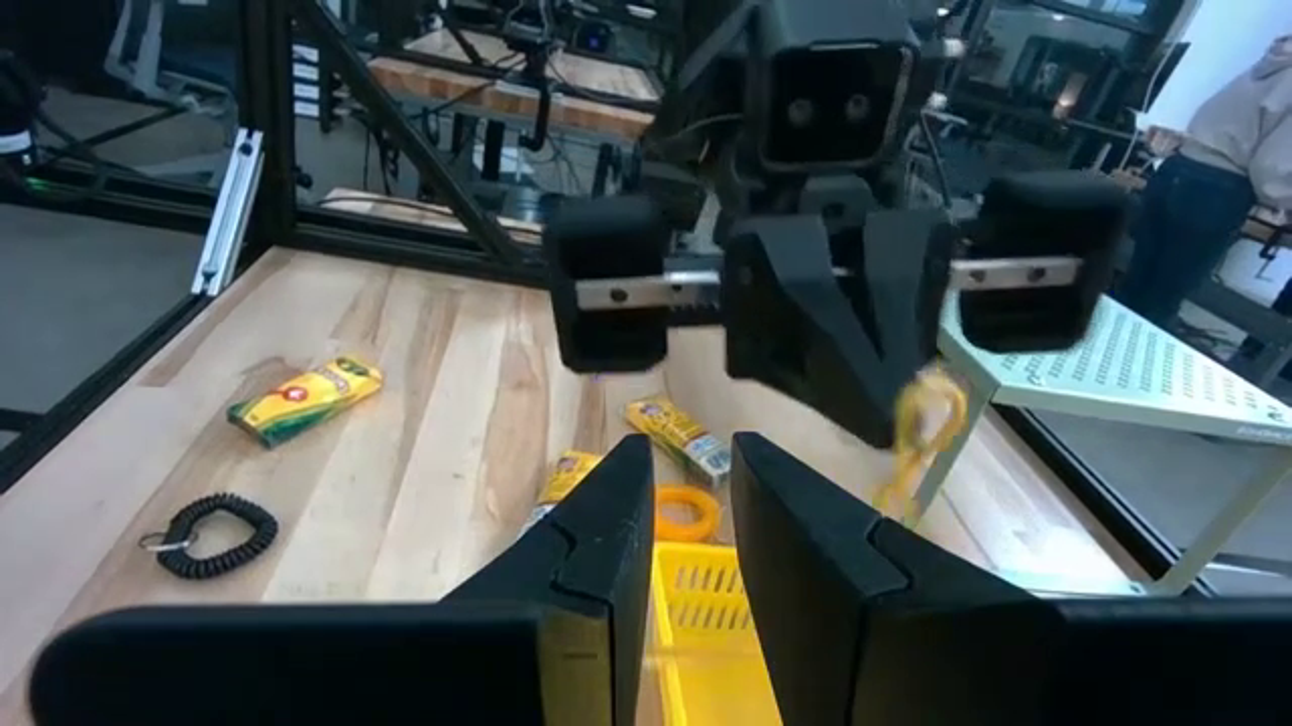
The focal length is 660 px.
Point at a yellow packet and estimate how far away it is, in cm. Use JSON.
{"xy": [344, 382], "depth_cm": 44.2}
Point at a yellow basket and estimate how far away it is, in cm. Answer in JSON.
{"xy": [715, 684], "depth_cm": 32.6}
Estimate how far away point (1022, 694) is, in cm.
4.0
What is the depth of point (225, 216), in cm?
54.4
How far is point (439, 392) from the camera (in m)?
0.486
